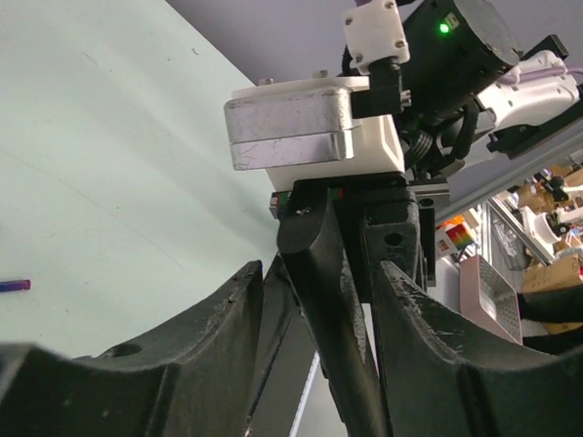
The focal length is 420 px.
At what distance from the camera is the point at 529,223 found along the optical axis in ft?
4.61

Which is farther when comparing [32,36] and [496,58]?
[32,36]

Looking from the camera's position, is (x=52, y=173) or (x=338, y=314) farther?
(x=52, y=173)

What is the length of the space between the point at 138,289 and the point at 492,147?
0.45m

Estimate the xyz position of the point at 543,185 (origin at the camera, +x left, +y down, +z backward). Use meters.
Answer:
(-0.821, -0.106, -1.299)

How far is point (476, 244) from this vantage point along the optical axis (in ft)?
3.75

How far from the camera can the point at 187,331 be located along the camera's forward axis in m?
0.09

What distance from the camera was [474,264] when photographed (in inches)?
38.48

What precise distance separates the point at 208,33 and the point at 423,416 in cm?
89.8

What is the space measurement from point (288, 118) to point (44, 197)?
452 millimetres

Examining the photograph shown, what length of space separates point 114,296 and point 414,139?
0.39m

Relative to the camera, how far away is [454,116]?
9.52 inches

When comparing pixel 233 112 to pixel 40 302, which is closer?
pixel 233 112

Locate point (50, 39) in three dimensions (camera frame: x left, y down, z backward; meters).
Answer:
(0.327, -0.244, -0.592)

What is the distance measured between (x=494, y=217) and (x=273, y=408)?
3.599 feet

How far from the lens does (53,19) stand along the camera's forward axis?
0.61 metres

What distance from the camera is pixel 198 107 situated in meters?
0.71

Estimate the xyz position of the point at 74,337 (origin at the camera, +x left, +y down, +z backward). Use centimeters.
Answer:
(21.9, 12.1, -44.4)

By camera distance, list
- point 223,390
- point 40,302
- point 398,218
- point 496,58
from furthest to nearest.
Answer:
point 40,302, point 496,58, point 398,218, point 223,390

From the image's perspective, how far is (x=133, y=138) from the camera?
599 mm

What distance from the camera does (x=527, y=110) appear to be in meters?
0.36

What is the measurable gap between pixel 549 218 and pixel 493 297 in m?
0.55

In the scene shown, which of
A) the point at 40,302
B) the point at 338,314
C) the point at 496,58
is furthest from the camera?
the point at 40,302
